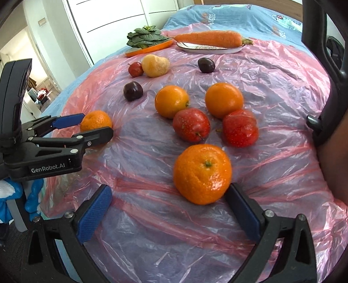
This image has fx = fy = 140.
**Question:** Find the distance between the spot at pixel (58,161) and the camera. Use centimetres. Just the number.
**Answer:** 8.1

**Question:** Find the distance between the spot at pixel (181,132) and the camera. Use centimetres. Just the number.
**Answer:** 12.1

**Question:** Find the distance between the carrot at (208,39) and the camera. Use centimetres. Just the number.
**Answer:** 26.1

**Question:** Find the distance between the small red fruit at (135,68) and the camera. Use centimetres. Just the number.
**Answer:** 23.4

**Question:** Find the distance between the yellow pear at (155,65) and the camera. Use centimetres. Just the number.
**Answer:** 21.0

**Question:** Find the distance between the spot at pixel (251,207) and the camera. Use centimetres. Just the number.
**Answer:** 6.5

